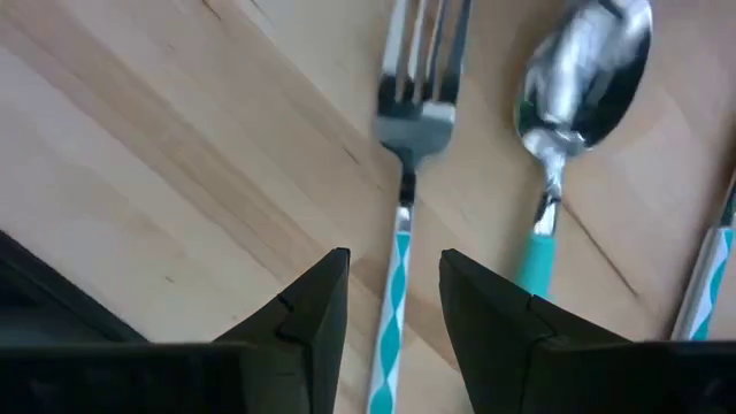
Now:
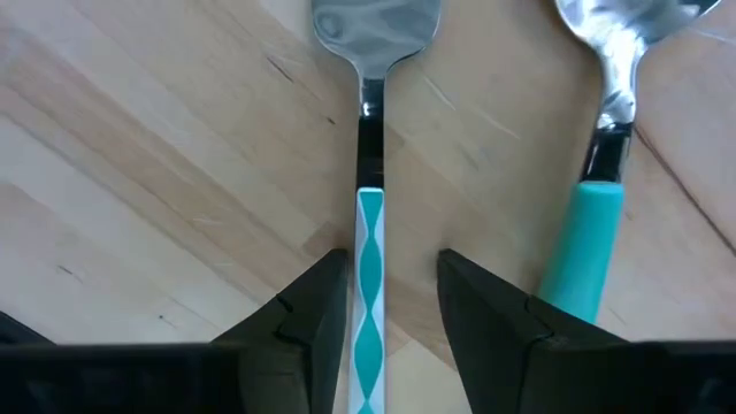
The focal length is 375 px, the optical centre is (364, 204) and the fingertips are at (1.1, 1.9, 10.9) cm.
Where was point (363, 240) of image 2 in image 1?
[395, 265]
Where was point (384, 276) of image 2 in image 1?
[406, 290]
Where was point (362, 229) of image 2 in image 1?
[395, 257]
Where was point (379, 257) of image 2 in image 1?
[404, 276]
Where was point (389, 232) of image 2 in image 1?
[412, 262]
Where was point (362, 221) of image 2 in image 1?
[397, 253]
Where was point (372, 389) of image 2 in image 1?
[390, 370]
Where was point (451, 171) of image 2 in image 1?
[454, 225]
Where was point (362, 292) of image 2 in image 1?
[391, 301]
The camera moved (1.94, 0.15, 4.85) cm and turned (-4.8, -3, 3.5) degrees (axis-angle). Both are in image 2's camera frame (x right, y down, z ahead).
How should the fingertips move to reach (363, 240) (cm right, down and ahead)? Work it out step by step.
In image 1: (395, 265)
Lens distortion: small
With the camera's turn undone = (395, 265) rotated by (4.8, 3, -3.5) degrees = (417, 231)
Disparity in x = 417 - 363 = 54 px
Pixels from centre = 417 - 364 = 53 px
Depth = (focal length * move right - pixels from centre * move ahead) / disparity = (375 * 1.94 - 53 * 4.85) / 54 = (727.5 - 257.05) / 54 = 470.45 / 54 = 8.7 cm
Right of the camera = (x - centre x) * depth / focal length = (363 - 364) * 8.7 / 375 = 0.0 cm
Down from the camera = (y - centre y) * depth / focal length = (240 - 204) * 8.7 / 375 = 0.8 cm
From the fingertips = (right, down, depth) - fingertips = (0.0, 0.8, 8.7) - (1.1, 1.9, 10.9) = (-1.1, -1.1, -2.2) cm
Would closing now pinch that exact spot? maybe
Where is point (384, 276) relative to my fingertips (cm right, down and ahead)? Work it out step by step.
In image 1: (406, 290)
Lens distortion: small
With the camera's turn undone = (406, 290) rotated by (4.8, 3, -3.5) degrees = (429, 255)
Disparity in x = 429 - 384 = 45 px
Pixels from centre = 429 - 364 = 65 px
Depth = (focal length * move right - pixels from centre * move ahead) / disparity = (375 * 1.94 - 65 * 4.85) / 45 = (727.5 - 315.25) / 45 = 412.25 / 45 = 9.2 cm
Right of the camera = (x - centre x) * depth / focal length = (384 - 364) * 9.2 / 375 = 0.5 cm
Down from the camera = (y - centre y) * depth / focal length = (276 - 204) * 9.2 / 375 = 1.8 cm
From the fingertips = (right, down, depth) - fingertips = (0.5, 1.8, 9.2) - (1.1, 1.9, 10.9) = (-0.6, -0.1, -1.7) cm
Would closing now pinch that exact spot? yes
